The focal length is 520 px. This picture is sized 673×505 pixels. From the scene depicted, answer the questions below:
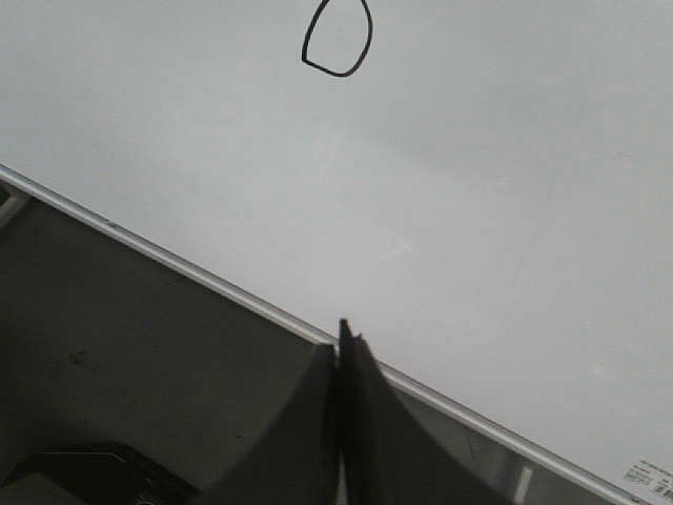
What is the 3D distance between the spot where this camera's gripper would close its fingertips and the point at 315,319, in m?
0.366

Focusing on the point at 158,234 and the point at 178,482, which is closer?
the point at 158,234

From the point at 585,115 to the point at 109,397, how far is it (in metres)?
1.133

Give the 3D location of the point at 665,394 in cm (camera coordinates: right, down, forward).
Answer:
(24.1, 11.2, 38.0)

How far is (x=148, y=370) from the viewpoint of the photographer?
1172mm

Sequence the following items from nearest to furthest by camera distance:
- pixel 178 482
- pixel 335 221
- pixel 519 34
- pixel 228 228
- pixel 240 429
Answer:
1. pixel 519 34
2. pixel 335 221
3. pixel 228 228
4. pixel 178 482
5. pixel 240 429

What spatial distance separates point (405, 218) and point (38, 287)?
115.1 cm

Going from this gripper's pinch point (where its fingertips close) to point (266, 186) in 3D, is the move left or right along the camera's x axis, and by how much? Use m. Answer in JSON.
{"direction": "left", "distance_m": 0.059}

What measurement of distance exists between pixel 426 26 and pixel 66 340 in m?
1.157

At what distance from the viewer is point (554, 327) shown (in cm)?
39.0

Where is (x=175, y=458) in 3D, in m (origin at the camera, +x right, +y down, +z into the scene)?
(-0.332, 0.457, 1.096)

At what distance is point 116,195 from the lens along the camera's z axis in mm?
501

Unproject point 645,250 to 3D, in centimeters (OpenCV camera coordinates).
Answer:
(20.3, 0.7, 34.0)

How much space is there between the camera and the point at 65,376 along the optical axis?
1169 millimetres

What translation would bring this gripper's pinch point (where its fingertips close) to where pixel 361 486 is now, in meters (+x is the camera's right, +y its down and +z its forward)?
(0.001, 0.000, -0.049)

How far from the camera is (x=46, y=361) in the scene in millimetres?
1183

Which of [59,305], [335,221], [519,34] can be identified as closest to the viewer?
[519,34]

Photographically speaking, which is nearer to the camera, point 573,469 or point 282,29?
point 282,29

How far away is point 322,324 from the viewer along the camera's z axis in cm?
48.0

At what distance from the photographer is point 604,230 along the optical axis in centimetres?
34.5

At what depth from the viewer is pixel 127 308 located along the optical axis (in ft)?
4.023

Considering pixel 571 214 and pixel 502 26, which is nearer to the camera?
pixel 502 26

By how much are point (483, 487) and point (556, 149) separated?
312 millimetres

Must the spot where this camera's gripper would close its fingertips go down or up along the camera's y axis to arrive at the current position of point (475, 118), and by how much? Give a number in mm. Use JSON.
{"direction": "up", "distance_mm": 113}

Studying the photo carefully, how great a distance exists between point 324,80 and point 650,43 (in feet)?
0.661

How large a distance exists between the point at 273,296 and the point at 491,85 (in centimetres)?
26.6

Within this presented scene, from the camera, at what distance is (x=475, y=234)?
1.248ft
